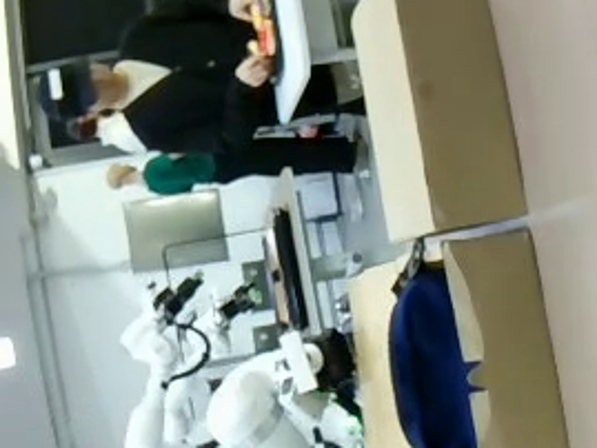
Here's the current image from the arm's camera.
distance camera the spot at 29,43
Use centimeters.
Approx. 562.9 cm.
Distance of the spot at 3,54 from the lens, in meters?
Approx. 5.239 m.
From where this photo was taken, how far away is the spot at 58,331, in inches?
Approx. 225.1 in.
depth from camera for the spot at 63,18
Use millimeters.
Approx. 5680 mm.
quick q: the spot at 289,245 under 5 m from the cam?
Yes.
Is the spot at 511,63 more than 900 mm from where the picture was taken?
No.
